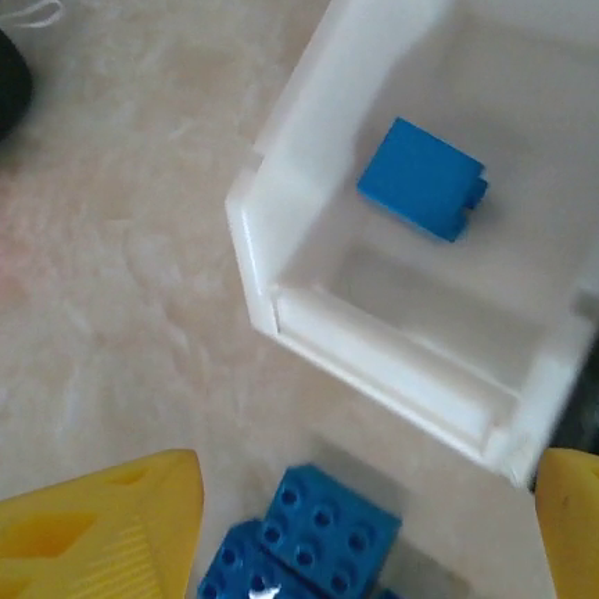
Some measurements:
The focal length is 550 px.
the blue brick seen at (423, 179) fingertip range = 136mm
